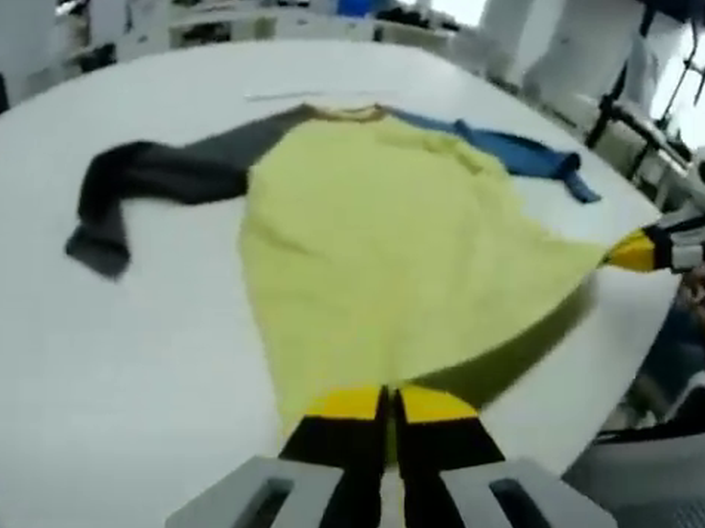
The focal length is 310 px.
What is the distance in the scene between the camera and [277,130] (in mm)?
351

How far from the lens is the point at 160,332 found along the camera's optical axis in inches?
6.79

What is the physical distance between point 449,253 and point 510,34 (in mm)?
4482

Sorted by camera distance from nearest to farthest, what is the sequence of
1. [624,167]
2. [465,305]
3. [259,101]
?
[465,305] < [259,101] < [624,167]

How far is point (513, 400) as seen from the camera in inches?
6.70

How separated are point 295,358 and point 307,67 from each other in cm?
64.0

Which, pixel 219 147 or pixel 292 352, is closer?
pixel 292 352

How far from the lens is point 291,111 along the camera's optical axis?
0.389m

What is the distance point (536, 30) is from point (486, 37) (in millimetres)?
1926

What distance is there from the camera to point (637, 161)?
1231mm

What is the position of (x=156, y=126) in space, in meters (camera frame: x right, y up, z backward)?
(-0.282, 0.187, -0.350)

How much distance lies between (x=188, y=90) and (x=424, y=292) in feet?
1.735

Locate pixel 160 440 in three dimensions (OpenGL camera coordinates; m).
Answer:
(-0.108, -0.096, -0.129)

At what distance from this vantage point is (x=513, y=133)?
0.502 meters

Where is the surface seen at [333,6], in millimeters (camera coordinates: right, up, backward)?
(-230, 2177, -2020)

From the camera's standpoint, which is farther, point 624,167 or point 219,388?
point 624,167

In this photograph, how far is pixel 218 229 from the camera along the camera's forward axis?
0.779 feet

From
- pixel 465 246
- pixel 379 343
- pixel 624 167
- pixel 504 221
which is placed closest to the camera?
pixel 379 343

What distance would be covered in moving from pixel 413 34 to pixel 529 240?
3145 millimetres

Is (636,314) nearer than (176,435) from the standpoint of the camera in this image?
No

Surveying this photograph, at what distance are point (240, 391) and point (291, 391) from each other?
0.029 metres

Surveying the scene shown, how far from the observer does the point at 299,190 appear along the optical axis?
0.276 meters

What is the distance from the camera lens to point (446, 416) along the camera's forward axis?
8.8cm
